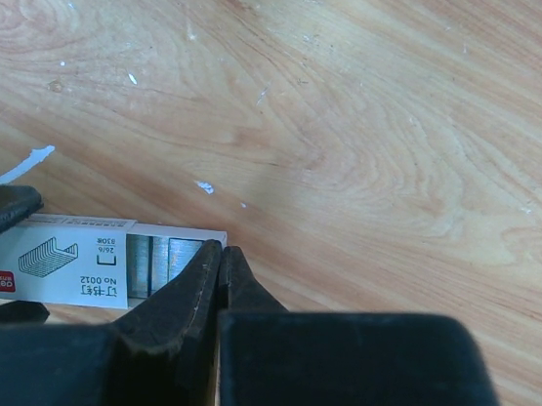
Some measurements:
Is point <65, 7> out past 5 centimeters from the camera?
yes
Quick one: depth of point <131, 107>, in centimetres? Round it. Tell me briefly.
I'd estimate 15 centimeters.
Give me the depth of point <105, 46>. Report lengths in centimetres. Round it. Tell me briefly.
It's roughly 14 centimeters from the lens.
